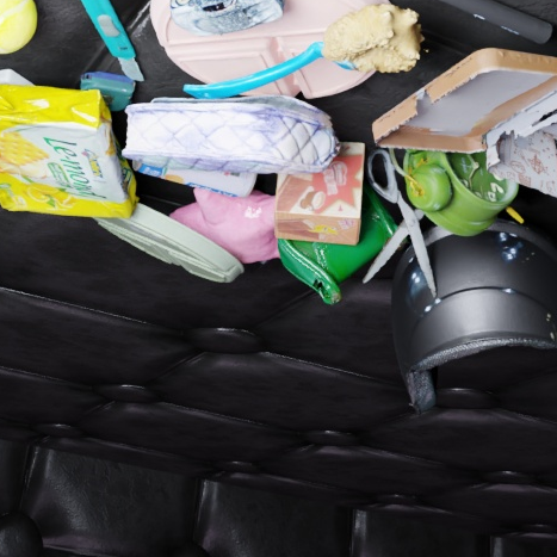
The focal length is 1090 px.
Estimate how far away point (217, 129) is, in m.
1.069
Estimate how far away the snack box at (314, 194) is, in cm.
122.4
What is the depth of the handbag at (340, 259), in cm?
127.2
